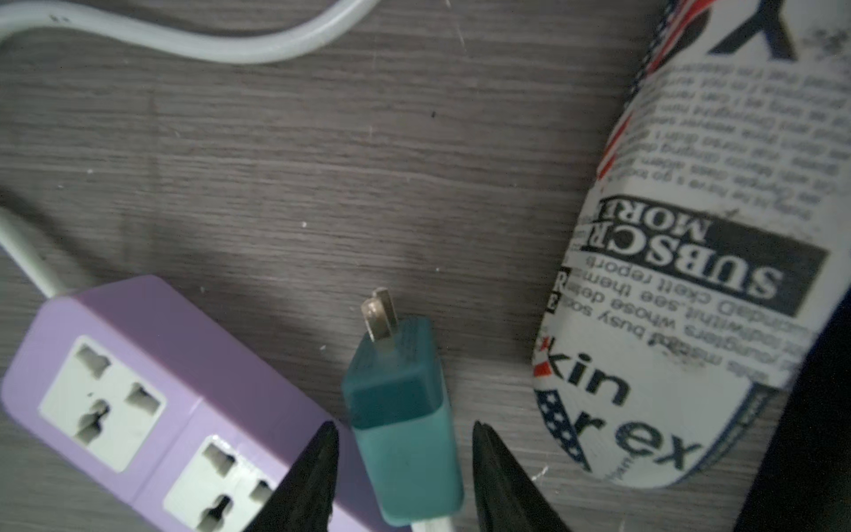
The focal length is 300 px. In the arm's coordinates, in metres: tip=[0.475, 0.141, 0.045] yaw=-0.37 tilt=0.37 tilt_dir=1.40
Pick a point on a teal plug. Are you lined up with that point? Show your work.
Teal plug: at (404, 415)
Spot straight below the gripper: (411, 438)
Offset right in the picture ≈ 0.000 m
Offset up in the picture ≈ 0.017 m
Picture right, in the arm's axes = (cos(yaw), sin(yaw)) = (cos(-0.37), sin(-0.37)) = (0.932, -0.362)
Picture up, in the arm's axes = (-sin(yaw), cos(yaw)) = (0.362, 0.932)
Move = offset right · picture right + offset up · picture up = 0.000 · (0.932, -0.362) + 0.017 · (0.362, 0.932) = (0.006, 0.016) m
Target = tip + move = (0.475, 0.141) + (0.006, 0.016) = (0.481, 0.157) m
Length of the move = √(0.006² + 0.016²) = 0.017 m
Lined up (within 0.02 m)? 0.017 < 0.02, so yes
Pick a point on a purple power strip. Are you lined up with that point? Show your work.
Purple power strip: at (138, 391)
Spot straight below the gripper: (411, 438)
Offset right in the picture ≈ -0.086 m
Offset up in the picture ≈ 0.015 m
Picture right, in the arm's axes = (cos(yaw), sin(yaw)) = (cos(-0.37), sin(-0.37)) = (0.932, -0.362)
Picture up, in the arm's axes = (-sin(yaw), cos(yaw)) = (0.362, 0.932)
Move = offset right · picture right + offset up · picture up = -0.086 · (0.932, -0.362) + 0.015 · (0.362, 0.932) = (-0.075, 0.045) m
Target = tip + move = (0.475, 0.141) + (-0.075, 0.045) = (0.400, 0.186) m
Length of the move = √((-0.075)² + 0.045²) = 0.087 m
Lined up (within 0.02 m)? 0.087 ≥ 0.02, so no
